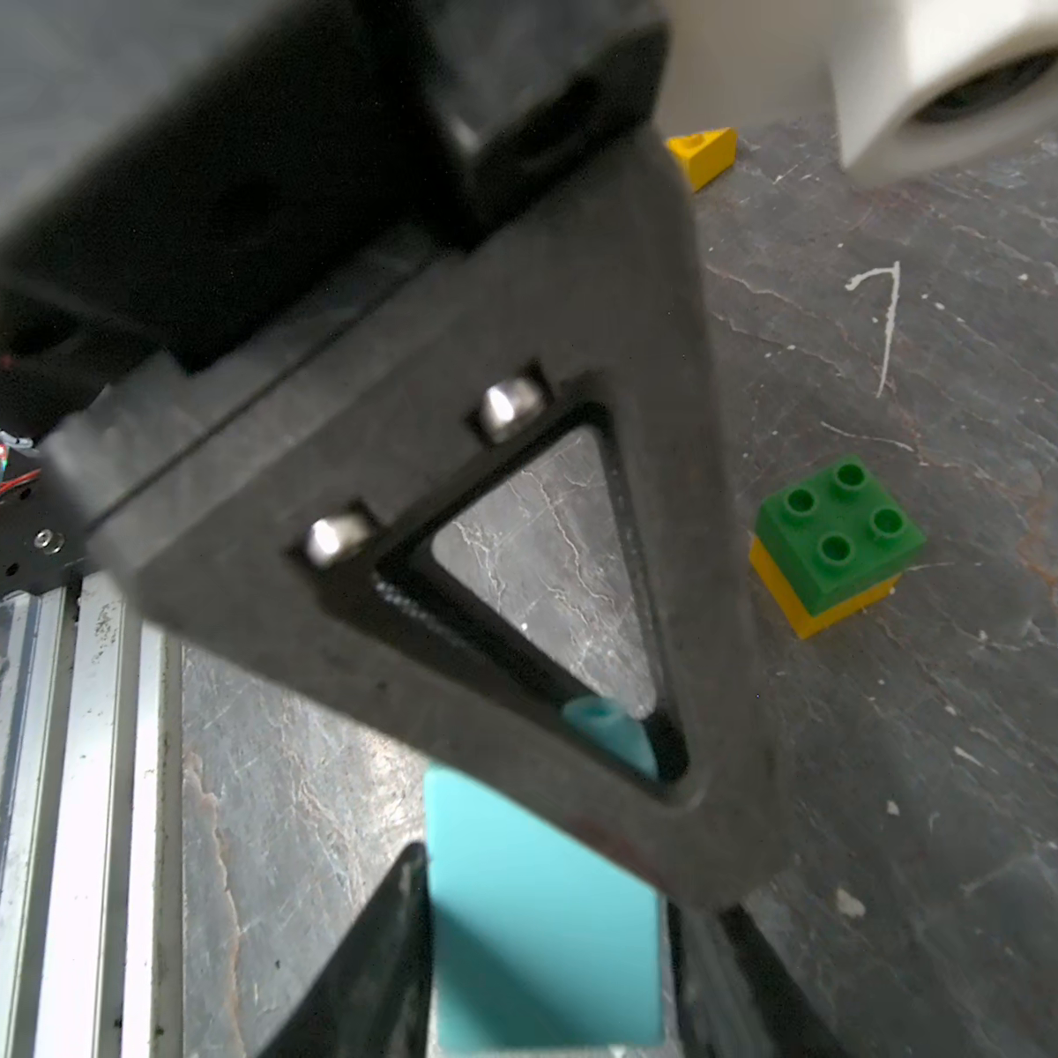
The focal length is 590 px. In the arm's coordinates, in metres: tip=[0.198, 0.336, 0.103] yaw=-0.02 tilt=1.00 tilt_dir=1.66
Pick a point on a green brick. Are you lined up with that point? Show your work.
Green brick: pixel (841, 538)
Where the gripper would land if lowered straight down: (563, 867)
Offset right in the picture ≈ 0.069 m
Offset up in the picture ≈ 0.077 m
Picture right, in the arm's axes = (cos(yaw), sin(yaw)) = (cos(-0.02), sin(-0.02)) = (1.000, -0.020)
Picture up, in the arm's axes = (-sin(yaw), cos(yaw)) = (0.020, 1.000)
Move = offset right × picture right + offset up × picture up = 0.069 × (1.000, -0.020) + 0.077 × (0.020, 1.000) = (0.071, 0.076) m
Target = tip + move = (0.198, 0.336) + (0.071, 0.076) = (0.269, 0.412) m
Distance to move = √(0.071² + 0.076²) = 0.104 m
Lined up (within 0.02 m)? 0.104 ≥ 0.02, so no
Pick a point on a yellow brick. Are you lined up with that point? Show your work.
Yellow brick: pixel (706, 152)
Where the gripper would land if lowered straight down: (563, 867)
Offset right in the picture ≈ 0.057 m
Offset up in the picture ≈ 0.290 m
Picture right, in the arm's axes = (cos(yaw), sin(yaw)) = (cos(-0.02), sin(-0.02)) = (1.000, -0.020)
Picture up, in the arm's axes = (-sin(yaw), cos(yaw)) = (0.020, 1.000)
Move = offset right × picture right + offset up × picture up = 0.057 × (1.000, -0.020) + 0.290 × (0.020, 1.000) = (0.063, 0.289) m
Target = tip + move = (0.198, 0.336) + (0.063, 0.289) = (0.261, 0.625) m
Distance to move = √(0.063² + 0.289²) = 0.296 m
Lined up (within 0.02 m)? 0.296 ≥ 0.02, so no
